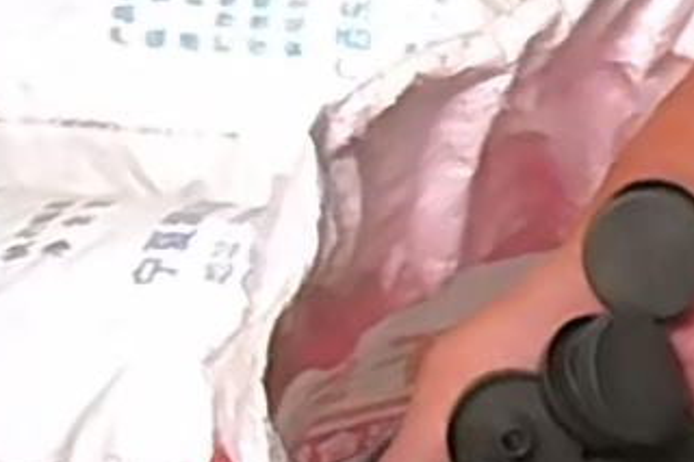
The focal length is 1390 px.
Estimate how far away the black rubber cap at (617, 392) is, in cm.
34.7
